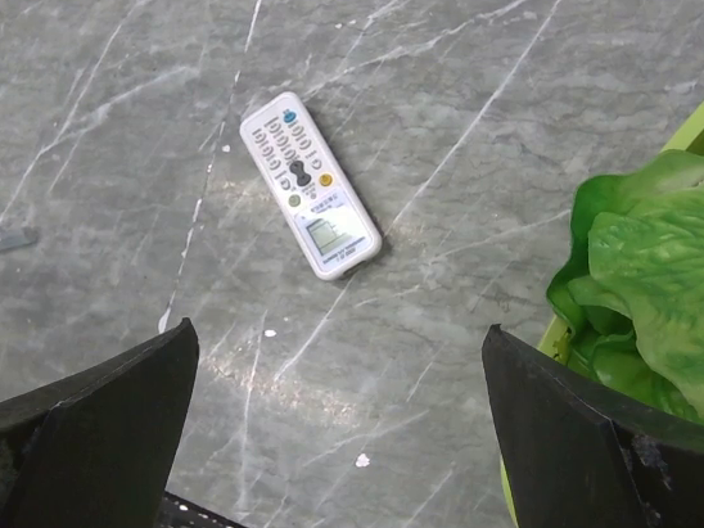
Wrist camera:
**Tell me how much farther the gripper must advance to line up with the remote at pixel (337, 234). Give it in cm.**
approx. 14.9 cm

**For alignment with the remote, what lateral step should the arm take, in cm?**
left: 0.8 cm

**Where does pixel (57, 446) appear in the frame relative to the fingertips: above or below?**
below

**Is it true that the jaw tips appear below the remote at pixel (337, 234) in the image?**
yes

